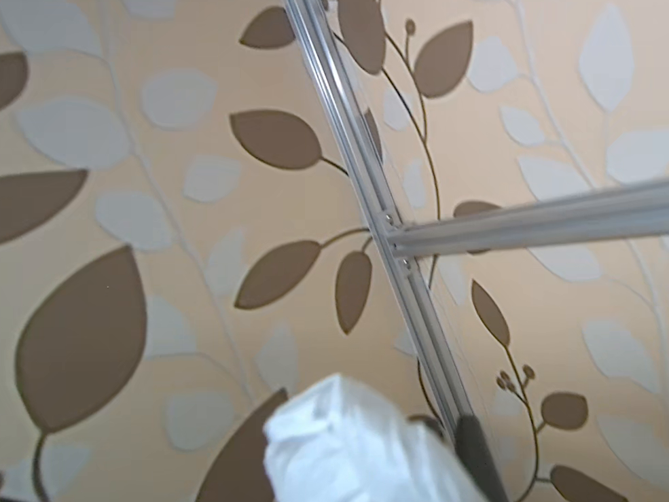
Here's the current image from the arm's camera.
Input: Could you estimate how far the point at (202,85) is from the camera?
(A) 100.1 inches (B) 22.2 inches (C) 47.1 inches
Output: B
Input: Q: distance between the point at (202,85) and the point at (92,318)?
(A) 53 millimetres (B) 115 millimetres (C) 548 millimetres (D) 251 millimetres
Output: D
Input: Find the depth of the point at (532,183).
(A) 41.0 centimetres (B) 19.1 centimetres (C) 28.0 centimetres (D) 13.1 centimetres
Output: A
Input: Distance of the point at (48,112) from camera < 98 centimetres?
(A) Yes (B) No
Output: A
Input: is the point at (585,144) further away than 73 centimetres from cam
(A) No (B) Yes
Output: A
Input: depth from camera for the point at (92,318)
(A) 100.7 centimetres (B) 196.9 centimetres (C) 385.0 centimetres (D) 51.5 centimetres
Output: D
